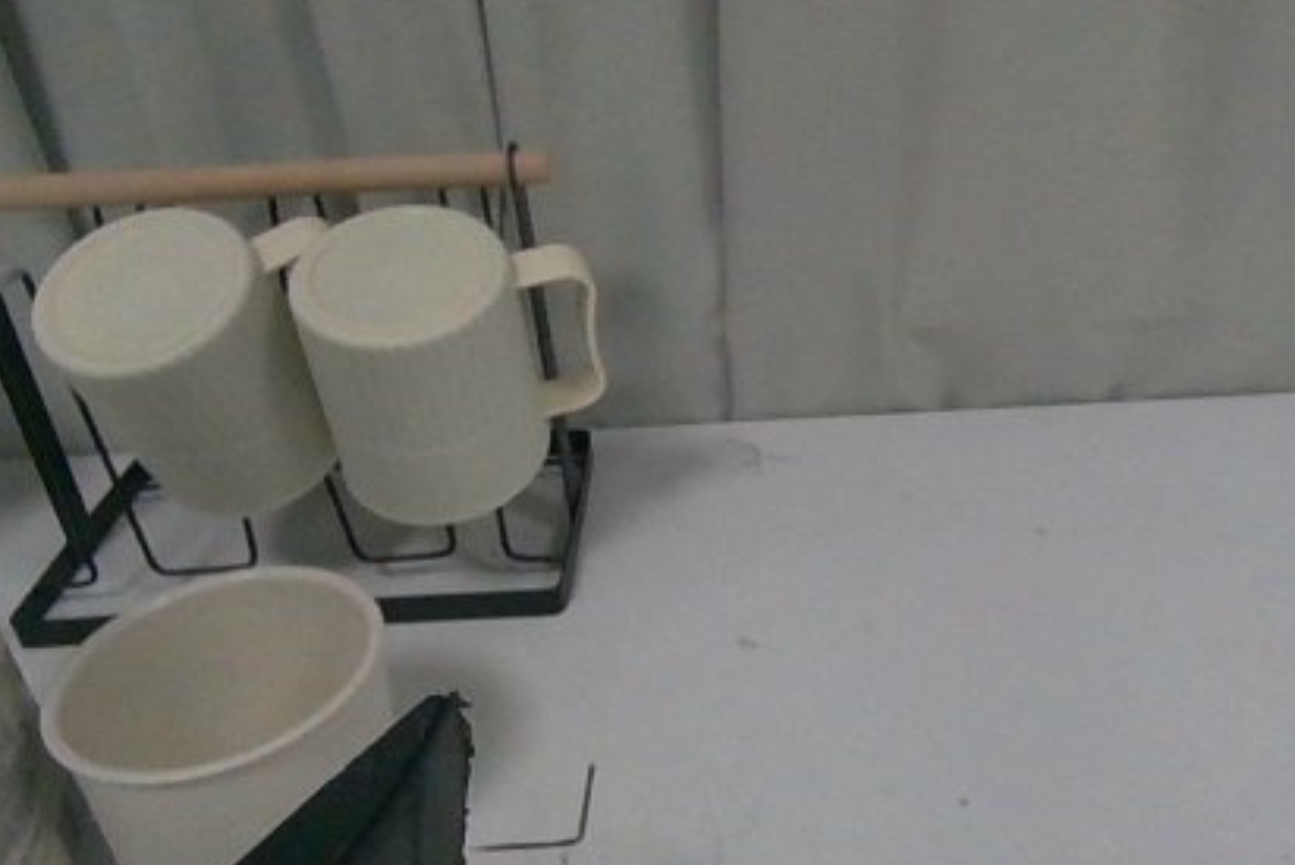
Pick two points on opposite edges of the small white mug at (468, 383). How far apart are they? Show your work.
Real span: about 11.8 cm
Endpoints: (414, 205), (505, 502)
Apparent span = sqrt((505 - 414)^2 + (502 - 205)^2) = 311 px
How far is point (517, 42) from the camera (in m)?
0.52
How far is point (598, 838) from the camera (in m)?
0.42
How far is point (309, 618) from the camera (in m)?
0.41
